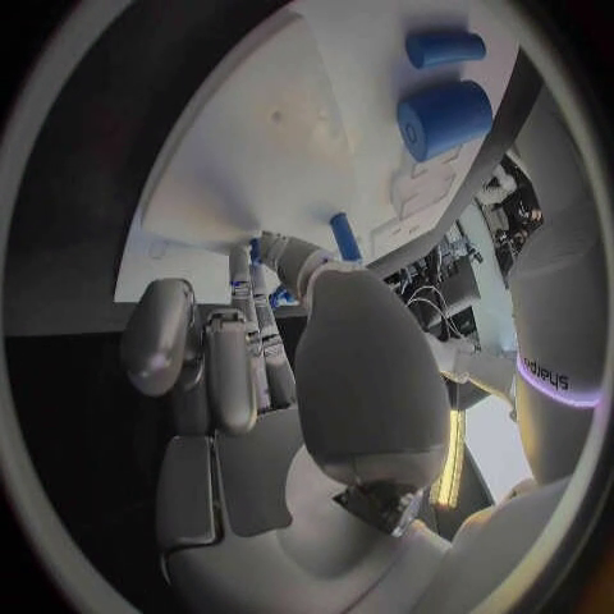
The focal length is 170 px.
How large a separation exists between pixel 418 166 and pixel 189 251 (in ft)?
0.66

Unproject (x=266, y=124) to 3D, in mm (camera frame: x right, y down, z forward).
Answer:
(-16, -64, 59)

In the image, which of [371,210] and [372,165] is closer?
[372,165]

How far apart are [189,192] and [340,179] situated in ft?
0.32

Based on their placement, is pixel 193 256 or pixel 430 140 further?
pixel 193 256

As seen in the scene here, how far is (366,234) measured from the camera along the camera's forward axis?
22.1 centimetres

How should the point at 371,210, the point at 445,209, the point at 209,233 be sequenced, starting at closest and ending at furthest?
the point at 209,233
the point at 371,210
the point at 445,209

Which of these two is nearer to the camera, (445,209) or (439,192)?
(439,192)

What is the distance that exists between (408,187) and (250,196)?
138mm

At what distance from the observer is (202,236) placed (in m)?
0.10

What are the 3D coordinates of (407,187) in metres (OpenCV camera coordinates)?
(0.097, -0.088, 0.128)

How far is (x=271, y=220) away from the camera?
4.65 inches

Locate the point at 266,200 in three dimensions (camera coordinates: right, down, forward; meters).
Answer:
(-0.022, -0.054, 0.099)

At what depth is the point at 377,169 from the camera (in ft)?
0.38

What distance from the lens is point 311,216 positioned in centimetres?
13.2

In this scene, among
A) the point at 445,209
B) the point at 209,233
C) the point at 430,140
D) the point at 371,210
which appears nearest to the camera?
the point at 430,140

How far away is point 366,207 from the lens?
16.2cm

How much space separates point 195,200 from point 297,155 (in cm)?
5.8

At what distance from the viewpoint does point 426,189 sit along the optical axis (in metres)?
0.13

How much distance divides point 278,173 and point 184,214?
5.6 centimetres

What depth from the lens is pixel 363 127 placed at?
7.9 centimetres

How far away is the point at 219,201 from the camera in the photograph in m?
0.08

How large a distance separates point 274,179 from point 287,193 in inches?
0.58
